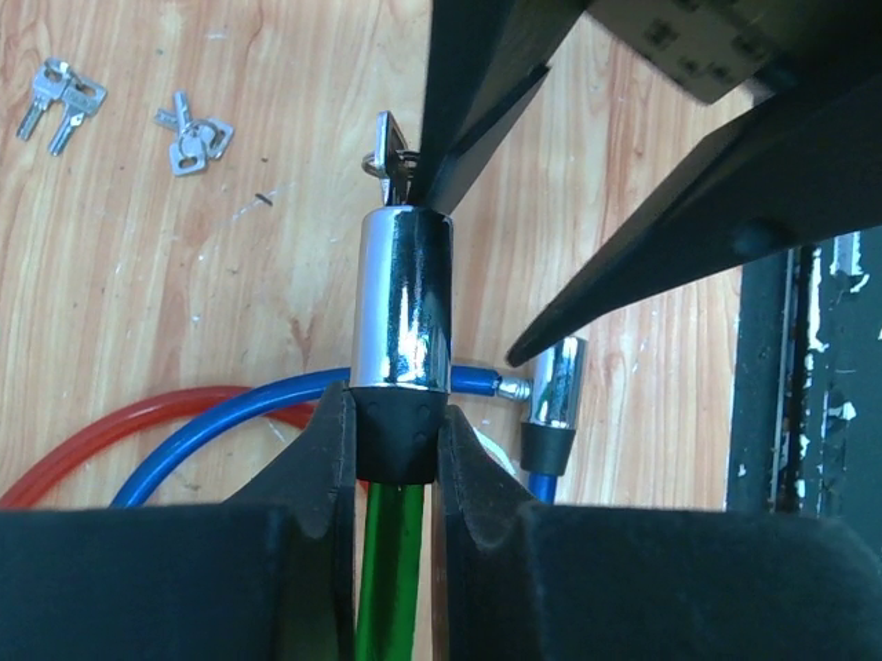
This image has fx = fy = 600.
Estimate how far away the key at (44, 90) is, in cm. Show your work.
Real size: about 4.3 cm
Edges: (19, 137), (61, 61)
Apparent size = sqrt((61 - 19)^2 + (137 - 61)^2) = 87 px
Distance = focal length * real size / apparent size = 600 * 4.3 / 87 = 29.7 cm
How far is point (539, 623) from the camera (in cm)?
3.4
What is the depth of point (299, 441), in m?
0.107
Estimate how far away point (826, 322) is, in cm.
27.7
